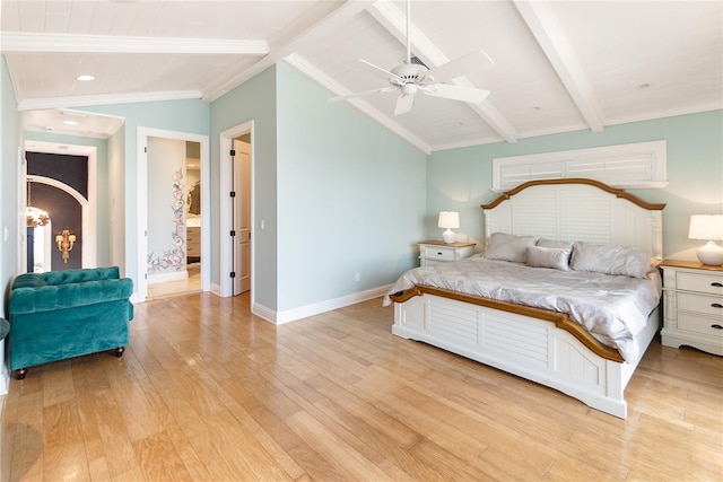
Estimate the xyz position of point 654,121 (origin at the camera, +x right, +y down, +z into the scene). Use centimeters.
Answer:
(321, -131, 390)

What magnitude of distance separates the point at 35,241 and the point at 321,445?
783 centimetres

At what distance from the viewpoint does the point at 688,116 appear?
3.71 meters

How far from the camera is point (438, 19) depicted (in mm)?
3080

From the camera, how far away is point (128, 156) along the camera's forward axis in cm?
485

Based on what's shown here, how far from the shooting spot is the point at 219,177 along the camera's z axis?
528cm

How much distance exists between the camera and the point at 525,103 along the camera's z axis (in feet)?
13.6

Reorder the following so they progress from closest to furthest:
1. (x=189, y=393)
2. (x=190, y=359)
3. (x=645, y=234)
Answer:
(x=189, y=393)
(x=190, y=359)
(x=645, y=234)

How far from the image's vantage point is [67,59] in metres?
2.98

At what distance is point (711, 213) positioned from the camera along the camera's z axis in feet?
11.8

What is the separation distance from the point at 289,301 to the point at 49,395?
86.6 inches

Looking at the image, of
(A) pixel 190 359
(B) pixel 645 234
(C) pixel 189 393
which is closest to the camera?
(C) pixel 189 393

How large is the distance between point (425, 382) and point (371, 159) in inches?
130

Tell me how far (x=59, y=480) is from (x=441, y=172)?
5.51m

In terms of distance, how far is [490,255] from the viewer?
4.55 m

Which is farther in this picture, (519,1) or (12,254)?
(12,254)

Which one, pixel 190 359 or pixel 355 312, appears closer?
pixel 190 359

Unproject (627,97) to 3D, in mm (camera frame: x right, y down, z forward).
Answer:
(2754, -1485, 3695)

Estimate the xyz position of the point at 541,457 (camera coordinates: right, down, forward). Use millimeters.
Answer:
(959, 1154, 1900)

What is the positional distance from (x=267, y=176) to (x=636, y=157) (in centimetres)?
422

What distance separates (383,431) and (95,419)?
1.80 m

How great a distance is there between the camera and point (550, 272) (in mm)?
3623

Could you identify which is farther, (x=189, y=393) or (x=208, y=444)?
(x=189, y=393)
